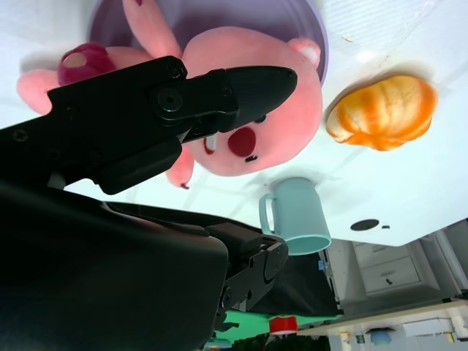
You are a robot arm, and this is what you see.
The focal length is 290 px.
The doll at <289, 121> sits twenty centimetres from the camera.
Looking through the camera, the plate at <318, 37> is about twenty-two centimetres away.
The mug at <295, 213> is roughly nine centimetres across.
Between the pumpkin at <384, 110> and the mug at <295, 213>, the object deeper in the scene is the mug.
